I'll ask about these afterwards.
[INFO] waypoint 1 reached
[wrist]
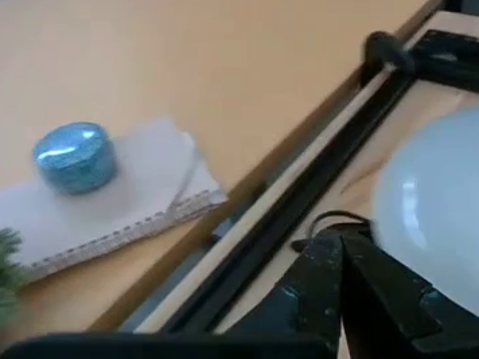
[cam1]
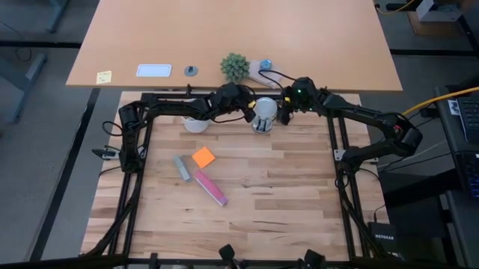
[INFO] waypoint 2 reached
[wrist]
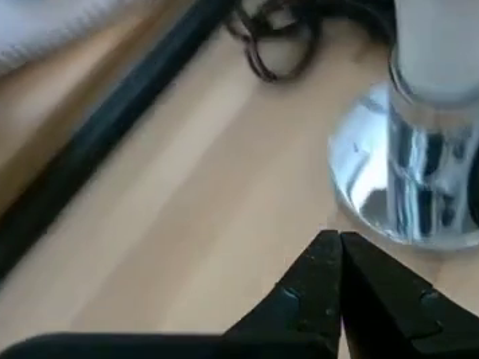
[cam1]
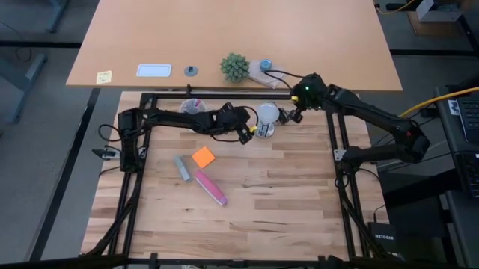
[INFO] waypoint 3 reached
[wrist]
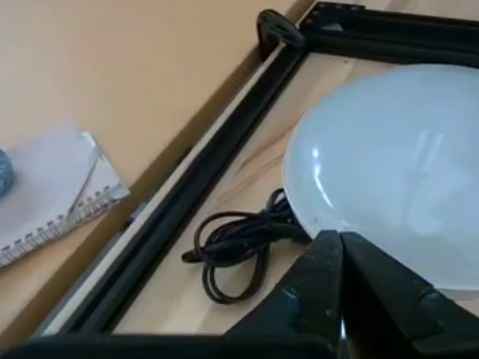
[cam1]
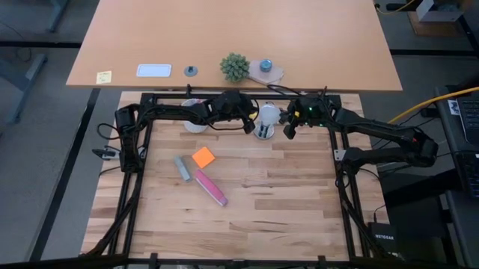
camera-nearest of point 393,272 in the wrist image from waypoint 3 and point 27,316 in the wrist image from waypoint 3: Point 393,272 in the wrist image from waypoint 3
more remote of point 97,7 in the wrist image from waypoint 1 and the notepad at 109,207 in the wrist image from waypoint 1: Point 97,7 in the wrist image from waypoint 1
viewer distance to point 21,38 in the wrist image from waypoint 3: 65 cm
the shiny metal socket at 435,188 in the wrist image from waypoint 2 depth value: 19 cm
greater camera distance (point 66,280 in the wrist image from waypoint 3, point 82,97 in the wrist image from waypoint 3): Point 82,97 in the wrist image from waypoint 3
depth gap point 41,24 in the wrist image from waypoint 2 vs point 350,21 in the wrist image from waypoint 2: 8 cm
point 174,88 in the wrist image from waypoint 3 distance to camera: 49 cm
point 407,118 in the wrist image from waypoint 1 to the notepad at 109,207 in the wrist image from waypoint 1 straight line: 28 cm
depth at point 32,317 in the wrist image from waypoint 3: 33 cm
